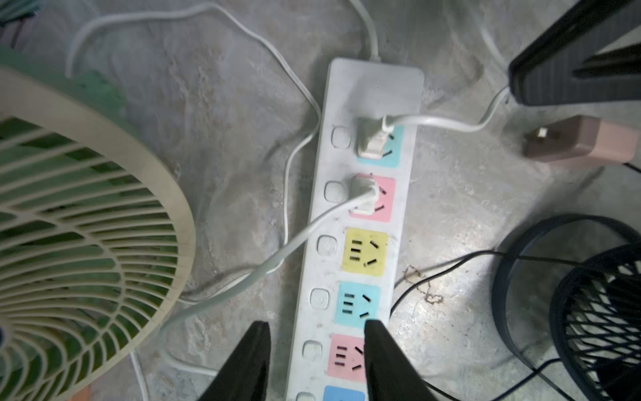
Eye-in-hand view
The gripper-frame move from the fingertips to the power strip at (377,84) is 2 in to the right, 3 in up and 5 in forward.
